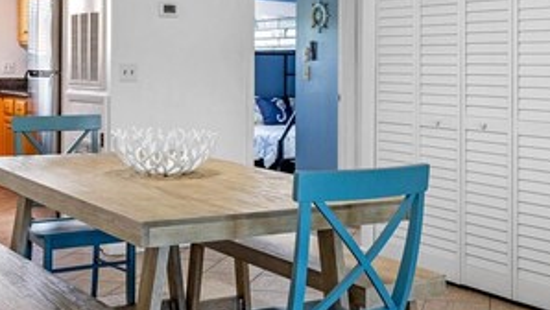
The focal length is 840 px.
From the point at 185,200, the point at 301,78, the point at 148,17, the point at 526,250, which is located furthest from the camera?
the point at 301,78

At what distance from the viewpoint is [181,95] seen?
17.5 feet

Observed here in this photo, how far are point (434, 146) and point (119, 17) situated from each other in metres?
2.05

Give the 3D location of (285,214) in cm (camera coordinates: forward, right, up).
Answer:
(227, 3, -16)

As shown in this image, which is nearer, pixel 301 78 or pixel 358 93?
pixel 358 93

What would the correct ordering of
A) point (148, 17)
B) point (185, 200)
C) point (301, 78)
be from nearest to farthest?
1. point (185, 200)
2. point (148, 17)
3. point (301, 78)

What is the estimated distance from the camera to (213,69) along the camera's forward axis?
5.43 m

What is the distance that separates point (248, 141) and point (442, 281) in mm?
2977

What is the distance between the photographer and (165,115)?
5290 mm

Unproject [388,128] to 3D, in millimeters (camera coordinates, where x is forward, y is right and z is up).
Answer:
(4780, 649, 153)

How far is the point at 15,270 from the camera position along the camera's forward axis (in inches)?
114

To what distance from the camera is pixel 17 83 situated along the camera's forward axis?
8.49m

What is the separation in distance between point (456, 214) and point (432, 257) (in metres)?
0.31

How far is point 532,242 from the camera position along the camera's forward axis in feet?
12.8

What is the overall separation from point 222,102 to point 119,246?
1.10 m

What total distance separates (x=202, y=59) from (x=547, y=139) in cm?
239

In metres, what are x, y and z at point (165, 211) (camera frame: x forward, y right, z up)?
(2.25, -0.28, -0.14)

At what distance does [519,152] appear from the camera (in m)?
3.93

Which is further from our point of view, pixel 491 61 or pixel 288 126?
pixel 288 126

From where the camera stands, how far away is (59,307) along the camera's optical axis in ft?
8.04

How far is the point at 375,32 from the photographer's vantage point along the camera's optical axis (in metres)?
4.81

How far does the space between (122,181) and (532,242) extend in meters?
2.03

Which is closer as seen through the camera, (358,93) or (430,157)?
(430,157)
